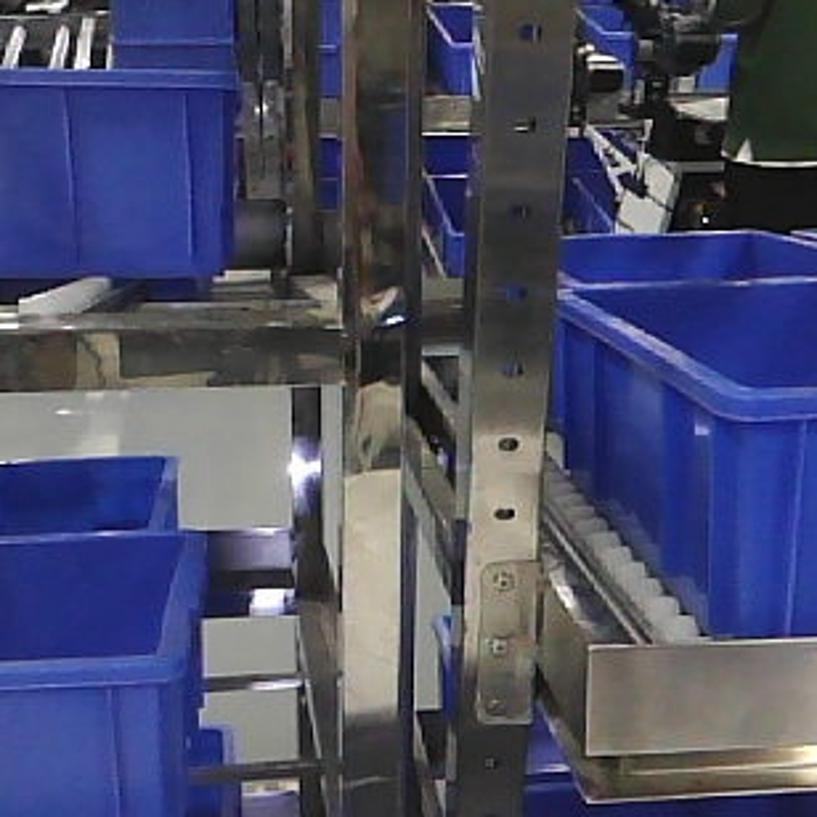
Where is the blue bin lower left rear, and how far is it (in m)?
(46, 497), 1.584 m
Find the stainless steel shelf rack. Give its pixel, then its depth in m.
(468, 688), 0.902 m
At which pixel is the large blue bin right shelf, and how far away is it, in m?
(783, 454), 0.738 m
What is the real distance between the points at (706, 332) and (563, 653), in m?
0.411
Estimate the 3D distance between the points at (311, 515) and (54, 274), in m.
0.621
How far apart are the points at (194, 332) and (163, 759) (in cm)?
29.5
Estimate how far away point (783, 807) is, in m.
1.443
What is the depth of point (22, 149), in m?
1.111
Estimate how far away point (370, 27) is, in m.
0.700
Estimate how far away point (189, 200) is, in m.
1.131
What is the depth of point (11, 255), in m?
1.135
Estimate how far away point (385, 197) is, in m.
0.736
